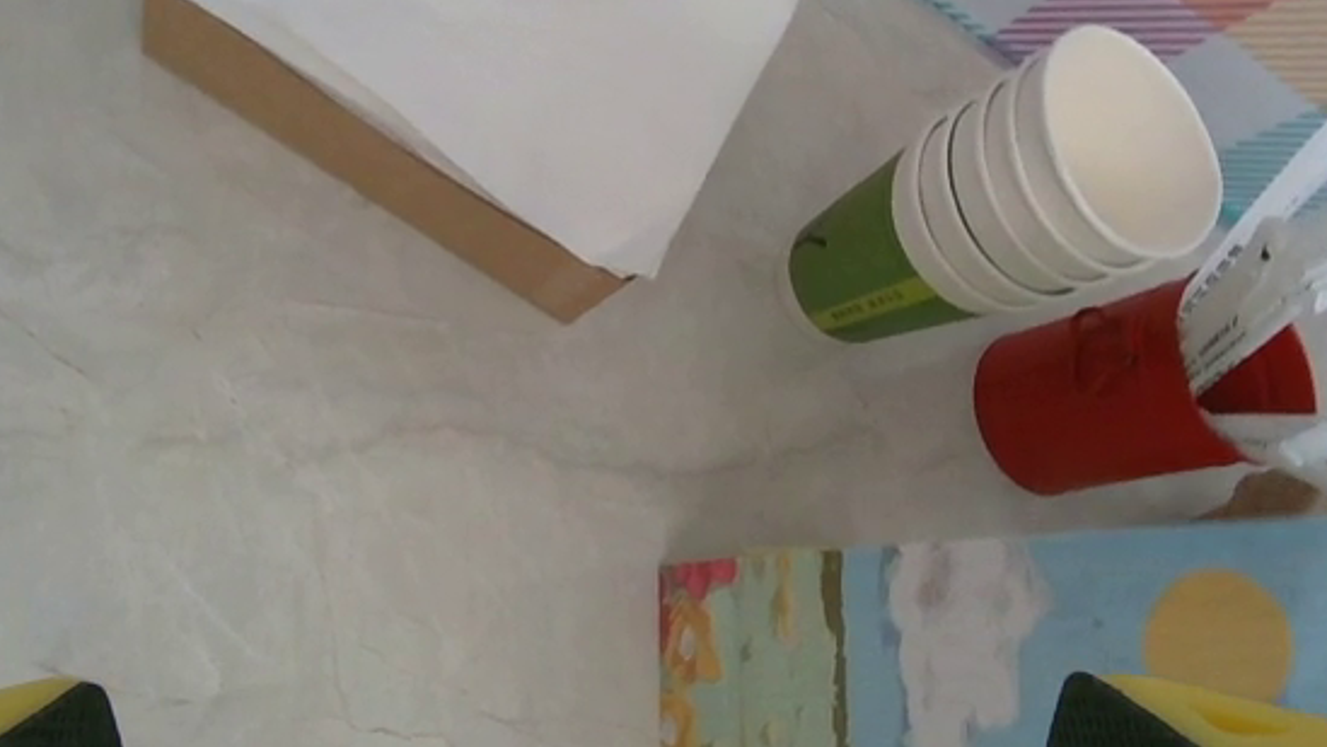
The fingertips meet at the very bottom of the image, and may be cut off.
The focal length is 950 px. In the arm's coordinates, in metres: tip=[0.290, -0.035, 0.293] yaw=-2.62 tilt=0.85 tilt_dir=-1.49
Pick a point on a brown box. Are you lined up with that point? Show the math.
Brown box: pixel (484, 1)
Where the gripper would land if it went straight down: (235, 679)
Gap right in the picture ≈ 0.061 m
Gap up in the picture ≈ 0.249 m
Picture right, in the arm's axes = (cos(yaw), sin(yaw)) = (cos(-2.62), sin(-2.62)) = (-0.867, -0.498)
Picture up, in the arm's axes = (-sin(yaw), cos(yaw)) = (0.498, -0.867)
Move = gap right × picture right + gap up × picture up = 0.061 × (-0.867, -0.498) + 0.249 × (0.498, -0.867) = (0.071, -0.246) m
New position = tip + move = (0.290, -0.035) + (0.071, -0.246) = (0.361, -0.281) m
Length of the move = √(0.071² + (-0.246)²) = 0.256 m
Lined up (within 0.02 m)? 0.256 ≥ 0.02, so no
